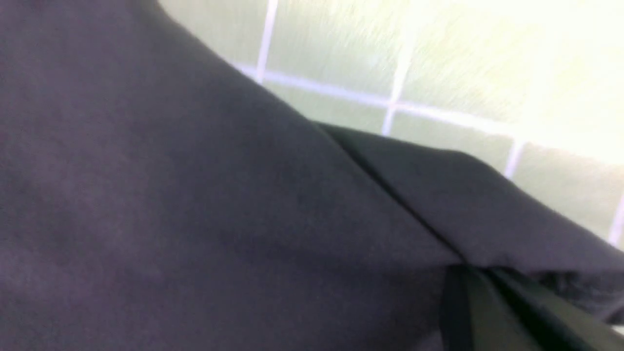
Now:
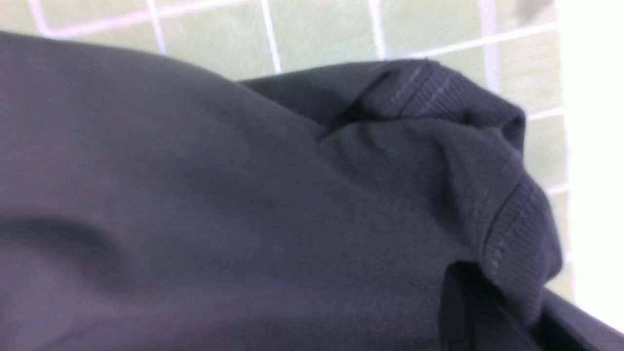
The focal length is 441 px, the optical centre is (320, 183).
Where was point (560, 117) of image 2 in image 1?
out of view
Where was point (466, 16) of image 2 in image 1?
out of view
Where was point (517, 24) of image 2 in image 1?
out of view
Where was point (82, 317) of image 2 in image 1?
out of view
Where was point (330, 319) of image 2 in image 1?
out of view
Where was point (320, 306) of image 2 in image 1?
out of view
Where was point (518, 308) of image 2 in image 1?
on the gripper
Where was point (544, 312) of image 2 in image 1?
on the gripper
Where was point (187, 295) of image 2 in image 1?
out of view
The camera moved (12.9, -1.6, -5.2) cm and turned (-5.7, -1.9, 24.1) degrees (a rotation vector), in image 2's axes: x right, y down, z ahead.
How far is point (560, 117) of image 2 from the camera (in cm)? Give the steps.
In image 1: out of view, so can't triangulate
Depth by eye ≈ 22.2 cm
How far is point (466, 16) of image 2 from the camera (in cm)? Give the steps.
In image 1: out of view, so can't triangulate
Depth by eye ≈ 20.5 cm
